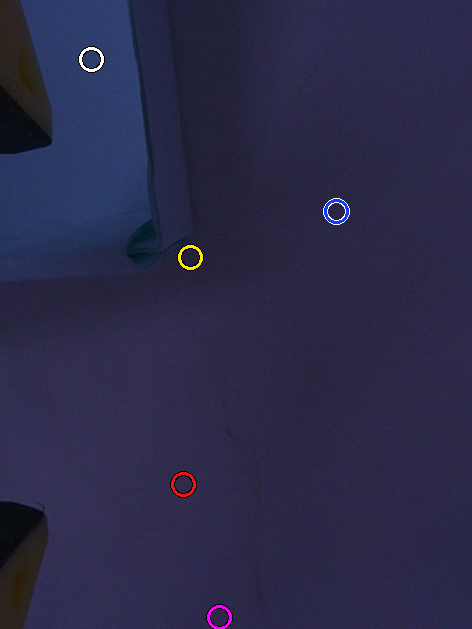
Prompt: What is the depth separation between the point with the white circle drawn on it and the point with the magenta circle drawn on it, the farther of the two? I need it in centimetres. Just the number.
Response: 4.9

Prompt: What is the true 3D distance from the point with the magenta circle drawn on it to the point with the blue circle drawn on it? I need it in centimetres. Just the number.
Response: 14.9

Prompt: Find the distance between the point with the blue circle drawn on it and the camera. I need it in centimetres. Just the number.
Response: 13.8

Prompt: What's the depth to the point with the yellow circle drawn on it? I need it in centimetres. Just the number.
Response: 14.9

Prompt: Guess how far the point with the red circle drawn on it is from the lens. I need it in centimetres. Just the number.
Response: 17.2

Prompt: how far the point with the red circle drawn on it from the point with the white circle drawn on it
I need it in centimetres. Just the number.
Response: 13.1

